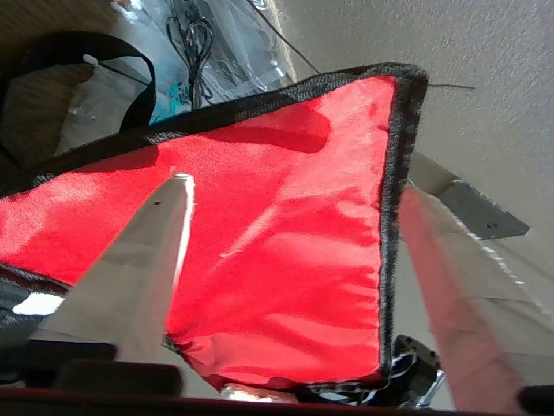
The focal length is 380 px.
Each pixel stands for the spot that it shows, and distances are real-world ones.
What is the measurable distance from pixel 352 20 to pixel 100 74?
9.12 inches

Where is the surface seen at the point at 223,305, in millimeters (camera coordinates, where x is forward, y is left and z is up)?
(244, 36, -64)

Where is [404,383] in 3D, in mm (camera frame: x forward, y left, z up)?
(326, -110, -152)

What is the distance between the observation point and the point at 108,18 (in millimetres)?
315

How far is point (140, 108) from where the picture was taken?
390 millimetres

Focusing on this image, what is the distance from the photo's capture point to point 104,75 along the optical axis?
0.349m

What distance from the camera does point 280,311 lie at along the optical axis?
0.801ft

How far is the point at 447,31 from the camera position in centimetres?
24.2

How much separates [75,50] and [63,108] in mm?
58

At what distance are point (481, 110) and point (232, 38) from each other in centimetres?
25.1

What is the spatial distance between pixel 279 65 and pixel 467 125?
230 millimetres

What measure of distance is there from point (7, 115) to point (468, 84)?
0.364 m

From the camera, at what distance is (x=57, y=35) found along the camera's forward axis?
29.4 cm

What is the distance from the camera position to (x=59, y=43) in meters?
0.300

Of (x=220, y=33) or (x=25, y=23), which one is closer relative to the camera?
(x=25, y=23)

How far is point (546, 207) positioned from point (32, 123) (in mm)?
460

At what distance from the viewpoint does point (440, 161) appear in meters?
0.408

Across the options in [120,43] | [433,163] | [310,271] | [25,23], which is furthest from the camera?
[433,163]

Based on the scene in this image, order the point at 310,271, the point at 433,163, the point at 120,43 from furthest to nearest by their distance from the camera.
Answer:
the point at 433,163
the point at 120,43
the point at 310,271

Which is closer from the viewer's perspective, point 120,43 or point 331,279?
point 331,279

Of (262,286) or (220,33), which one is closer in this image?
(262,286)

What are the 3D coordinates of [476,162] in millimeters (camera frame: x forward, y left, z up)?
(354, -184, 42)

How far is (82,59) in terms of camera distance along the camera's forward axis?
325 millimetres
